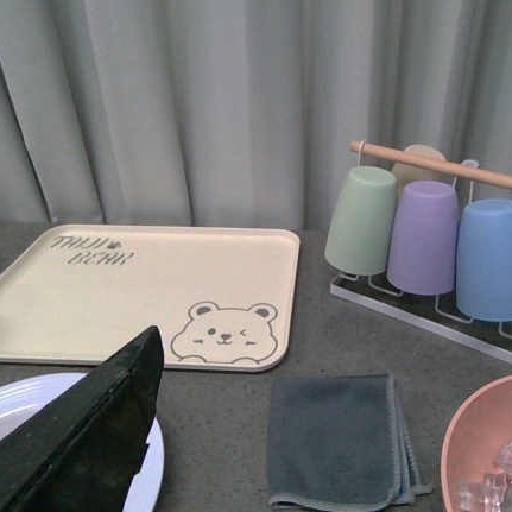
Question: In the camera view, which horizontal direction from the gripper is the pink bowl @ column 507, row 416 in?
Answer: right

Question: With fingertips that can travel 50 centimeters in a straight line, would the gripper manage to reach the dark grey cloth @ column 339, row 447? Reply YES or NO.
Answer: YES

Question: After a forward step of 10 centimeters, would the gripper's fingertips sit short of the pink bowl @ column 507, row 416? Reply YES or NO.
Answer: YES

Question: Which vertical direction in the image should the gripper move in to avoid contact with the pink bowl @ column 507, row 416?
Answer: up

